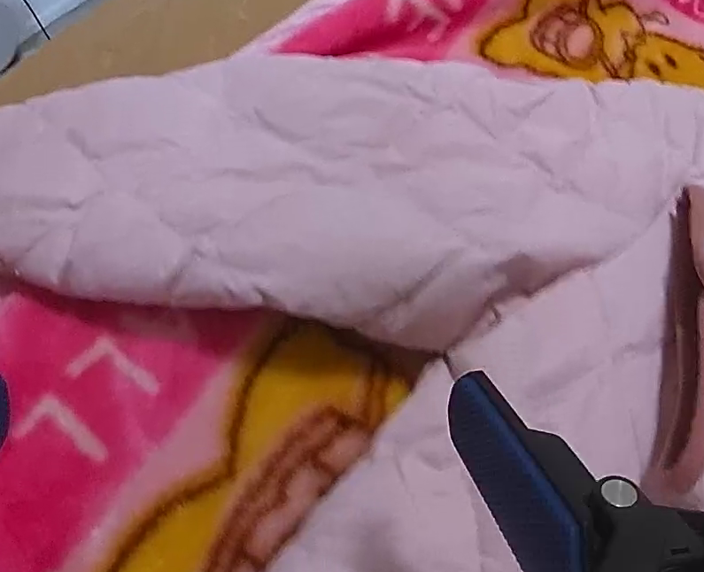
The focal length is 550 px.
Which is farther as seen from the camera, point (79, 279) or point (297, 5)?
point (297, 5)

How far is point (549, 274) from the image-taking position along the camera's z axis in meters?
0.219

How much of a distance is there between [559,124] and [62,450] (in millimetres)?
292

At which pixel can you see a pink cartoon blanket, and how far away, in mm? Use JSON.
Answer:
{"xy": [75, 423], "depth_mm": 214}

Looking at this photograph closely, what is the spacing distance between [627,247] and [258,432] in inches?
7.22

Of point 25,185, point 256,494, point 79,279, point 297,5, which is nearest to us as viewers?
point 256,494

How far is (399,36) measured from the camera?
1.198 feet

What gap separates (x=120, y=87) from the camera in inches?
12.12

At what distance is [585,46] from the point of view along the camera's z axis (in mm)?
372

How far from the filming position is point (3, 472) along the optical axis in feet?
0.644

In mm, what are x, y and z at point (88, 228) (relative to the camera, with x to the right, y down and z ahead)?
(-123, -26, 234)

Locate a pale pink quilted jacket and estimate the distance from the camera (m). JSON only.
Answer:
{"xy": [411, 193], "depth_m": 0.232}

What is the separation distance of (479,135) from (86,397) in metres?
0.227

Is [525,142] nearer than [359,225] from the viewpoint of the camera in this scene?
No

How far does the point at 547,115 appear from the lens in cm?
27.2

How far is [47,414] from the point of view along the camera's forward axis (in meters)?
0.214

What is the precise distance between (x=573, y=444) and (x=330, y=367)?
0.354ft

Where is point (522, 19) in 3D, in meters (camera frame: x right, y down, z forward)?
(0.148, -0.207, 0.390)

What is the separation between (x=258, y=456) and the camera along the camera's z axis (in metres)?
0.212
